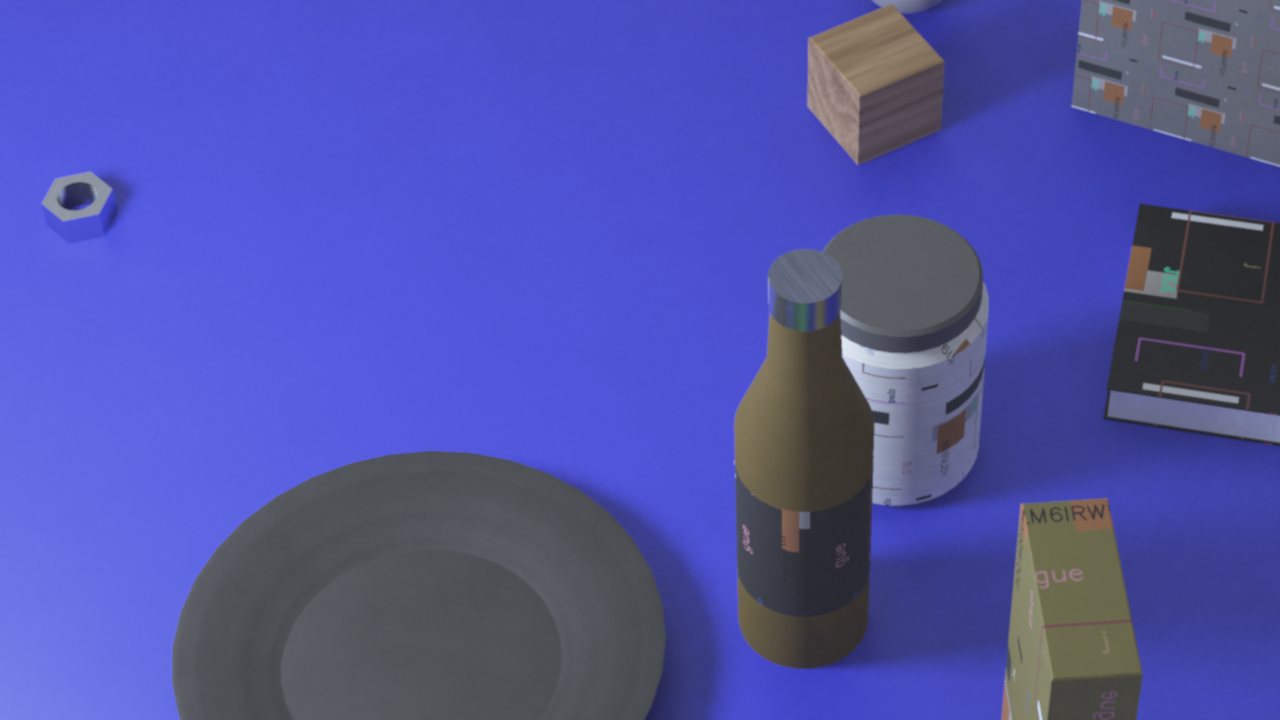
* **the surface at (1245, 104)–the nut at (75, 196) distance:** 0.61 m
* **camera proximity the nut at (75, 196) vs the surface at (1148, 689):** the surface at (1148, 689)
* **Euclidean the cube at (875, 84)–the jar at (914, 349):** 0.24 m
